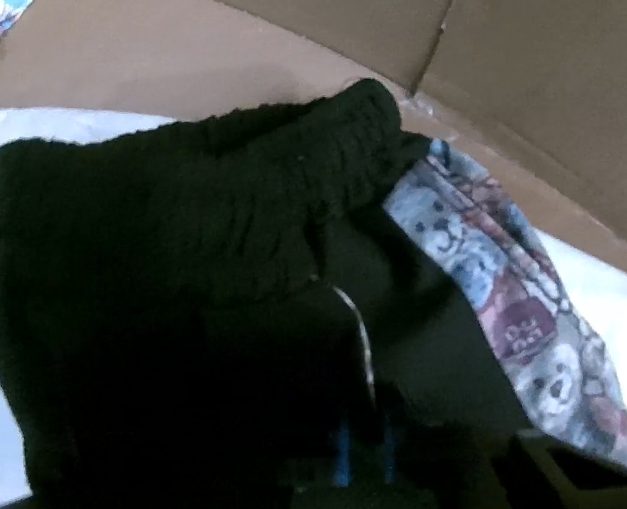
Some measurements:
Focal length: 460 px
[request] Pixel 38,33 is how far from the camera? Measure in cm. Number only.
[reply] 22.8
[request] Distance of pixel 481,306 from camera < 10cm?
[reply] No
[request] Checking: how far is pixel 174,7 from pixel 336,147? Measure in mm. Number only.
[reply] 169
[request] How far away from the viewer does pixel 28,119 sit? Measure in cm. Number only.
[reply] 18.7
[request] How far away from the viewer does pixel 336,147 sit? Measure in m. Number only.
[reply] 0.151
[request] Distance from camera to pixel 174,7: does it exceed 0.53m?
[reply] No
